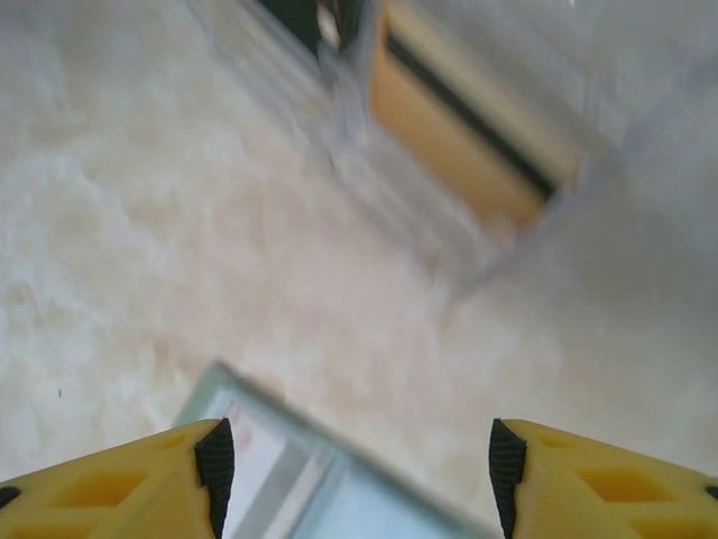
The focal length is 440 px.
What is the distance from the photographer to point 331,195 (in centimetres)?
22.4

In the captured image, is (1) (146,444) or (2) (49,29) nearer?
(1) (146,444)

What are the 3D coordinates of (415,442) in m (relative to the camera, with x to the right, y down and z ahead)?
(0.026, 0.078, 0.203)

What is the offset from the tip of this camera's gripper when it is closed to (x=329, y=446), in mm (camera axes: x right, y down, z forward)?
(-15, 44, 111)

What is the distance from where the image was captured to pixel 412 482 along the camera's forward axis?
0.200 m

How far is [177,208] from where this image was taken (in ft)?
0.779

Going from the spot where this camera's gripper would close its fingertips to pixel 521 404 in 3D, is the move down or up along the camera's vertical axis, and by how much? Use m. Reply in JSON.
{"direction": "down", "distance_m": 0.023}

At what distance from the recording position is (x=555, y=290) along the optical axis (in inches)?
7.92

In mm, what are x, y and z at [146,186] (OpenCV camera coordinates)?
(-117, -48, 242)

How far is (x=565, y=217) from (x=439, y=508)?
0.145 m

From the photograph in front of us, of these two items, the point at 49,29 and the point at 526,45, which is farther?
the point at 49,29

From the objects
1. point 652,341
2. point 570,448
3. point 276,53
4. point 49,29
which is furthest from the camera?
point 49,29

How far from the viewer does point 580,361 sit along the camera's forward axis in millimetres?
196

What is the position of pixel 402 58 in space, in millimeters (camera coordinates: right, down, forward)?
(16, -79, 161)

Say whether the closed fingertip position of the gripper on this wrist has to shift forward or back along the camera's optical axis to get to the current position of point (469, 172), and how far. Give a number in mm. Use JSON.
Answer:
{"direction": "forward", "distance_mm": 73}

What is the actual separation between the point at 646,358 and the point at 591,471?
0.497 feet

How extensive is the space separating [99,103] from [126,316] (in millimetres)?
126

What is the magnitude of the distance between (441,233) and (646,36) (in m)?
0.136

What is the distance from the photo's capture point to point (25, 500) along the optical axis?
0.202 ft

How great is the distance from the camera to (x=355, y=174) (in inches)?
8.79

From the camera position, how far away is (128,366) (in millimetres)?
230

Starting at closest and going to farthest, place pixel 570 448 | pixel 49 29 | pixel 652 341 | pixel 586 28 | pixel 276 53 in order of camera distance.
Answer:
pixel 570 448 < pixel 652 341 < pixel 586 28 < pixel 276 53 < pixel 49 29

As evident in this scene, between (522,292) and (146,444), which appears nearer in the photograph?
(146,444)

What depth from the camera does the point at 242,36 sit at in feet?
0.801

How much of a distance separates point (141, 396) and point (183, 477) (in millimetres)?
180

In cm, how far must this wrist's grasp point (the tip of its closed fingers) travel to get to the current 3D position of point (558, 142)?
10.4

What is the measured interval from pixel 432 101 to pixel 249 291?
0.127 meters
